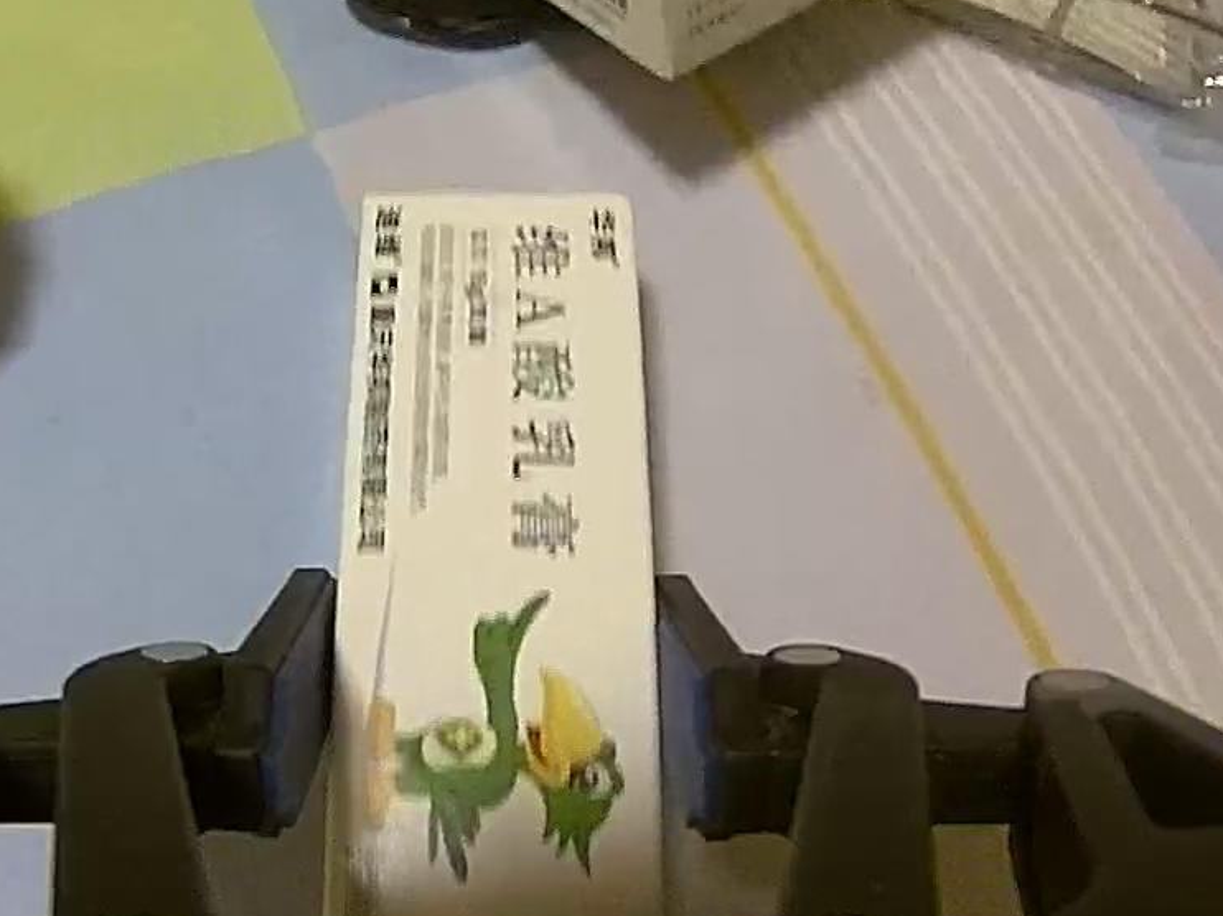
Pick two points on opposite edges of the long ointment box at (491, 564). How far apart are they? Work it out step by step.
Actual size ~ 3.6 cm
Edge pixels: (340, 564), (656, 564)
Size in the image = 656 - 340 = 316 px
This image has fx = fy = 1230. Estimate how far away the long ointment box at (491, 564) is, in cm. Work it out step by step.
Depth = focal length * actual size / size in the image = 1230 * 3.6 / 316 = 14.0 cm
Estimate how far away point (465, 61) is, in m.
0.212
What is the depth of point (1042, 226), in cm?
19.7
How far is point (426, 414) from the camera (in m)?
0.150
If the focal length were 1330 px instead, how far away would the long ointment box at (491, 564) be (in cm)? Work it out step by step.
Depth = focal length * actual size / size in the image = 1330 * 3.6 / 316 = 15.2 cm
